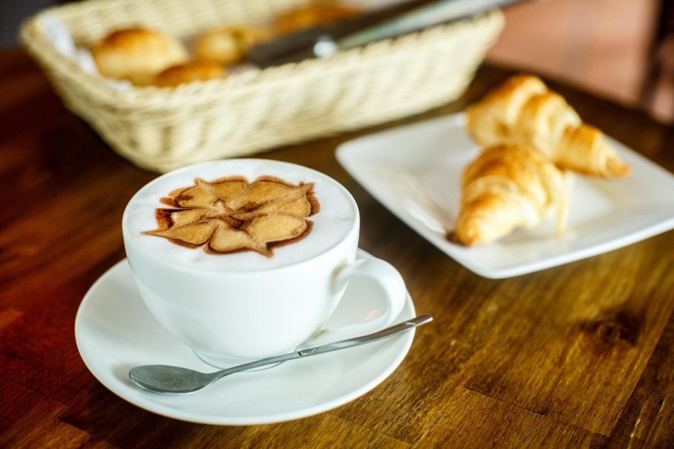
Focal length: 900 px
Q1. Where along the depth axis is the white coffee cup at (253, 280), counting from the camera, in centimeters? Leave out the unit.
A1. 38.5

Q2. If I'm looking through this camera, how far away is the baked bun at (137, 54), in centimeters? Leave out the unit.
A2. 64.5

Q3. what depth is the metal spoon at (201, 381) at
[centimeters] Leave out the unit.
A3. 40.4

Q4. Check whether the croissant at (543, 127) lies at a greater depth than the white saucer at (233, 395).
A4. Yes

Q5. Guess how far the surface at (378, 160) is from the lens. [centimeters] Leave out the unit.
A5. 60.2

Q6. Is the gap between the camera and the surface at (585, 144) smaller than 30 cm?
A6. No

